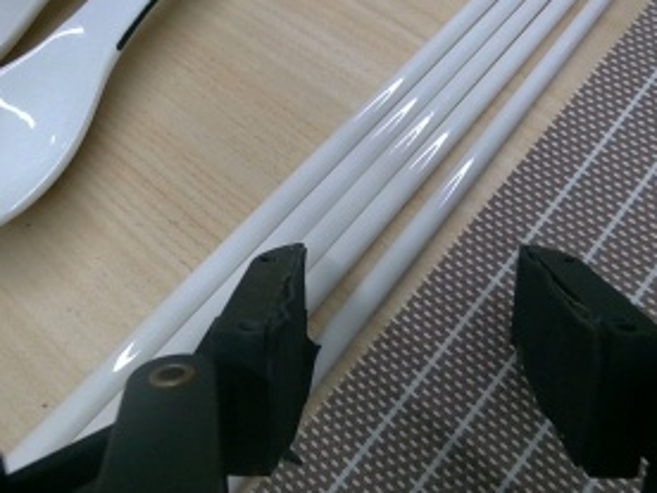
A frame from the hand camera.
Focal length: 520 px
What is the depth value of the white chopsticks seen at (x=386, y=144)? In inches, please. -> ~4.8 inches
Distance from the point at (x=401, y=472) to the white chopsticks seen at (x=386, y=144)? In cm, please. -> ~7.3 centimetres
